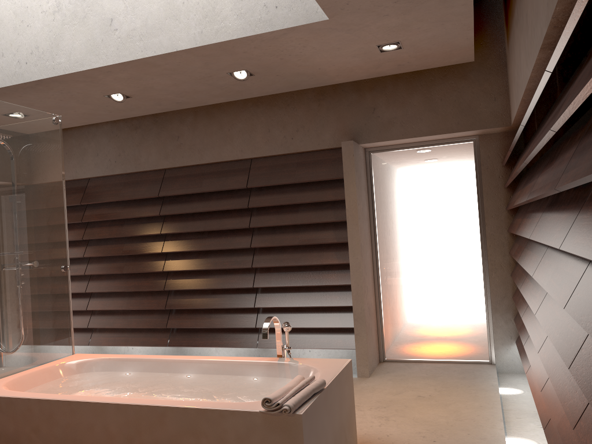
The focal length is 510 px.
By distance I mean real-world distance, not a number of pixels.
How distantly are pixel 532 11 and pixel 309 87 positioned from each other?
222 centimetres

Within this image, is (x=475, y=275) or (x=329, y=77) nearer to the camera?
(x=329, y=77)

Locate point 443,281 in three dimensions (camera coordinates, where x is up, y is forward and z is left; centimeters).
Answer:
(-54, 461, -132)

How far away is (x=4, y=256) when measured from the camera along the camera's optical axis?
3.16 m

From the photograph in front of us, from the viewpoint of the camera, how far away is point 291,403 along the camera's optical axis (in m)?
2.15

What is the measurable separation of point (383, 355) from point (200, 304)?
182 centimetres

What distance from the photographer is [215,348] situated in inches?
203

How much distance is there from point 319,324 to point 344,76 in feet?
7.12

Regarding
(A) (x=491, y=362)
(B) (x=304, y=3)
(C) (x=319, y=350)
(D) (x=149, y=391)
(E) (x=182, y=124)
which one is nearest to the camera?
(D) (x=149, y=391)

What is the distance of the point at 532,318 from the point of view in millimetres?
3106

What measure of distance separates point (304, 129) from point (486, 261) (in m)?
2.00

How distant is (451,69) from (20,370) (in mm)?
3912

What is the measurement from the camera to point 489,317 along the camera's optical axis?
4451 millimetres

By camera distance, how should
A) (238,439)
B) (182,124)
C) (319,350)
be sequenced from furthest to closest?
1. (182,124)
2. (319,350)
3. (238,439)

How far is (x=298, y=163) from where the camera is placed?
479 cm

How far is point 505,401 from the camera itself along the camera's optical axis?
3725 mm

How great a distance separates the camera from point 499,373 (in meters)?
4.40

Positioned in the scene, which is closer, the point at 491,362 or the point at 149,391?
the point at 149,391

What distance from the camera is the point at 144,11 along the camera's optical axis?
3460 mm

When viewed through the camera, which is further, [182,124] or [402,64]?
[182,124]

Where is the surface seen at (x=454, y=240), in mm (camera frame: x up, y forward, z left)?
(-168, 4573, -1411)

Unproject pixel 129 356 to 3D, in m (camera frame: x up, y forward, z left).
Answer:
(-0.90, 3.41, 1.11)

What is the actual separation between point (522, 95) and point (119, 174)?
4019 millimetres
